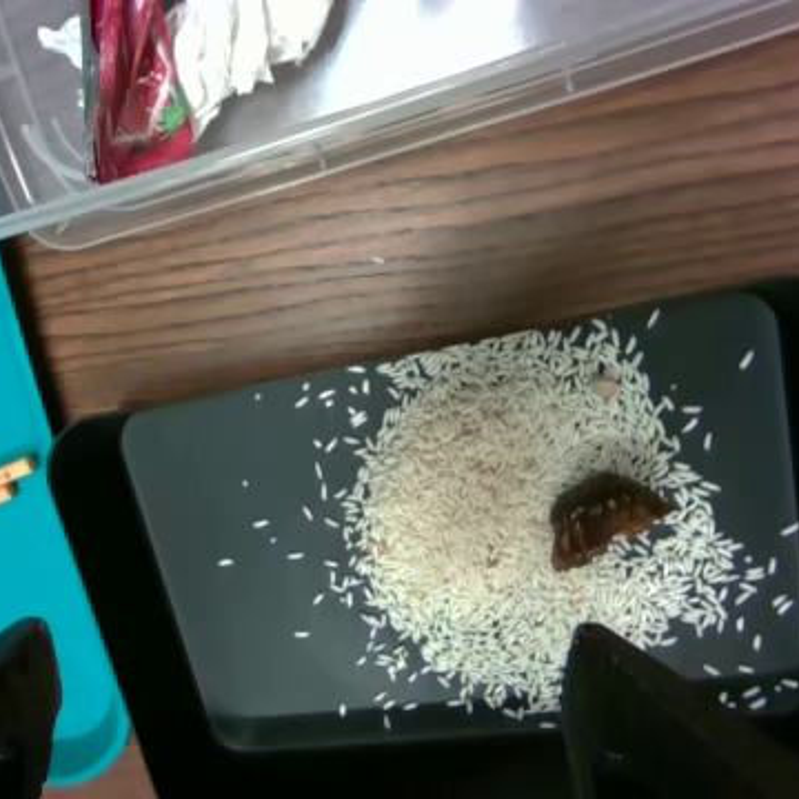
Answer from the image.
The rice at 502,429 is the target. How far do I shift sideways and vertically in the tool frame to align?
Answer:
right: 71 mm and down: 50 mm
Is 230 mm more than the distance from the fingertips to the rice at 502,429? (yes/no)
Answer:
yes
